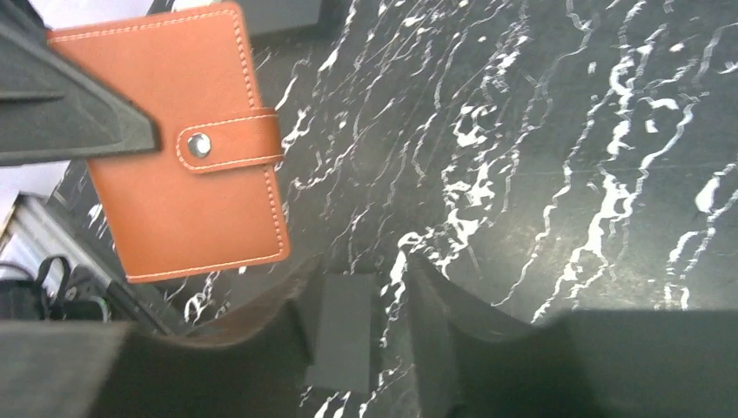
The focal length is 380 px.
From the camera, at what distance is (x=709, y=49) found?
288 mm

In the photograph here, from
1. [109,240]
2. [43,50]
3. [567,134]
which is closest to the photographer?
[43,50]

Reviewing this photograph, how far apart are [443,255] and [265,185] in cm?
21.7

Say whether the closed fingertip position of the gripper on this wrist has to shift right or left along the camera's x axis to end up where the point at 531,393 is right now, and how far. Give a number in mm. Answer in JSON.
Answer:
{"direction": "right", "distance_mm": 26}

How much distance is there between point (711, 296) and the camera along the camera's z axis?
25.8 centimetres

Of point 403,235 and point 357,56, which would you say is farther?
point 357,56

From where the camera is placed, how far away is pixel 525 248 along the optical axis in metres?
0.31

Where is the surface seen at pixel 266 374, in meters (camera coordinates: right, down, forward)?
(-0.017, 0.027, 0.063)

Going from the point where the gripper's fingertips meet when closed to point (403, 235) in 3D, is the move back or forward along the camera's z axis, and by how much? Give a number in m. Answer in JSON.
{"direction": "forward", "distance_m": 0.205}

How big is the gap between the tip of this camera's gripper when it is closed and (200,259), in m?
0.07

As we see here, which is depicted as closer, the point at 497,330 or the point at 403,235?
the point at 497,330

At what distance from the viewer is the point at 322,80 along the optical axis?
1.411 ft

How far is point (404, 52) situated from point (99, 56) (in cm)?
30.7

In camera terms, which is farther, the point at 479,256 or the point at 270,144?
the point at 479,256

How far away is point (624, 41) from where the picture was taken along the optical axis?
313 millimetres

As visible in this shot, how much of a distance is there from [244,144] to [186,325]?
366mm

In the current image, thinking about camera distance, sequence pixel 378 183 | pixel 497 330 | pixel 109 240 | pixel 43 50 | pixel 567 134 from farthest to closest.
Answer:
pixel 109 240
pixel 378 183
pixel 567 134
pixel 43 50
pixel 497 330

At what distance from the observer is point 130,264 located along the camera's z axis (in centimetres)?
16.4

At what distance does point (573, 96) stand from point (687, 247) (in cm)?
14.5

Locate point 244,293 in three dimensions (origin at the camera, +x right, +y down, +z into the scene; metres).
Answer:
(-0.131, 0.085, 0.394)

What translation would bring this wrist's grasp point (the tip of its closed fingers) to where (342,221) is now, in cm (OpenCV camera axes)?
(-2.0, -0.9, 23.4)

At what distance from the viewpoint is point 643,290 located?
274 millimetres

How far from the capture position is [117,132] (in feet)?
0.48

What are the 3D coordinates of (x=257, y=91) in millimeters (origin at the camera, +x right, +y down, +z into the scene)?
(-45, -49, 150)

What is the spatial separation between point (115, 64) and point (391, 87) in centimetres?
28.5

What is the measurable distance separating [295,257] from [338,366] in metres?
0.12

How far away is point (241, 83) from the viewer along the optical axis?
149mm
